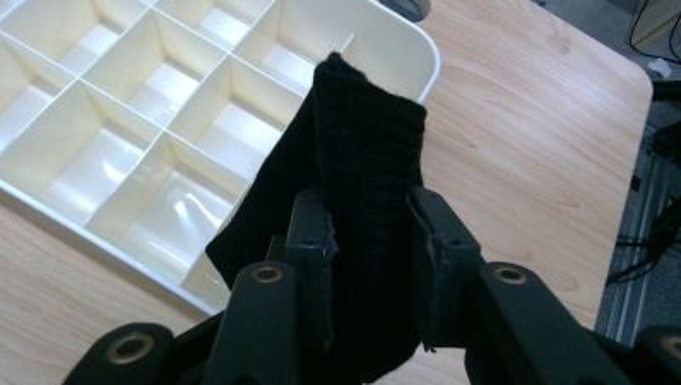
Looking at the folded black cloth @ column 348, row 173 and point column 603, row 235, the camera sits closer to the folded black cloth @ column 348, row 173.
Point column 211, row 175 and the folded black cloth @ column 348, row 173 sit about 7 inches from each other.
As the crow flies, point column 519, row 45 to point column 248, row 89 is 10 inches.
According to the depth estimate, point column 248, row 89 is 10 inches from the camera.
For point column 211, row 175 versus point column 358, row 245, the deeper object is point column 211, row 175.
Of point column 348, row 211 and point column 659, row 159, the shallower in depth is point column 348, row 211.
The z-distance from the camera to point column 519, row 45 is 14 inches.
